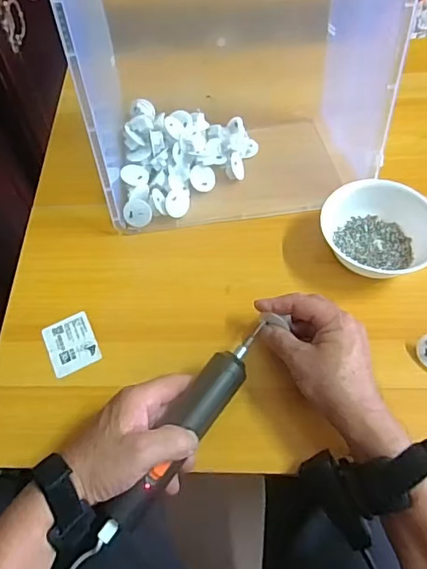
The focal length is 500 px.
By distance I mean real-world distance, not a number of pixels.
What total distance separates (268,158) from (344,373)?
30.7cm

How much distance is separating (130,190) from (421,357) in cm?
34.9

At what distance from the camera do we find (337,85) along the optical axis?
580 millimetres

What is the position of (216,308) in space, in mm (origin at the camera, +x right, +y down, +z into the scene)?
(2, 24, 536)

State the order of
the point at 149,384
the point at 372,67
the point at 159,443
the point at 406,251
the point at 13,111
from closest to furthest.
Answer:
the point at 159,443
the point at 149,384
the point at 372,67
the point at 406,251
the point at 13,111

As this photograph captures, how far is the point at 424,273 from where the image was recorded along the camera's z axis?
560mm

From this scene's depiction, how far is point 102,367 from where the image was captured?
518 mm

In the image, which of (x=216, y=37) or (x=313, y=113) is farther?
(x=313, y=113)

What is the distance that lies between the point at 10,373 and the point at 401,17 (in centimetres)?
49.6

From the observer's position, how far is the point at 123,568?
49.2 centimetres

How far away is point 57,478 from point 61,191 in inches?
13.88

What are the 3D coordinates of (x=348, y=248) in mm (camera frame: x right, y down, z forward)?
(145, -40, 554)

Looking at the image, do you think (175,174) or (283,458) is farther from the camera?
(175,174)

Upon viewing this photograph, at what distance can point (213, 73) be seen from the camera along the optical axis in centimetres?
58.8

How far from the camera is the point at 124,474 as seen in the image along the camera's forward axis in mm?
393

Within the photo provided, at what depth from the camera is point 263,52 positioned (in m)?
0.581

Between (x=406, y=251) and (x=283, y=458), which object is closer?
(x=283, y=458)

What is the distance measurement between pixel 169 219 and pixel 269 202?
0.395 ft

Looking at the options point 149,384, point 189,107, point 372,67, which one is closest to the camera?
point 149,384

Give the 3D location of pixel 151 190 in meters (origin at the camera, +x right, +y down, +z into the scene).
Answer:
(-0.073, -0.111, 0.581)

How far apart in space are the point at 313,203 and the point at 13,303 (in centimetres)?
35.7

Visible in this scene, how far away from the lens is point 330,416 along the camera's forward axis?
43.0 centimetres

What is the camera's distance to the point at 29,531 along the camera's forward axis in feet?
1.216
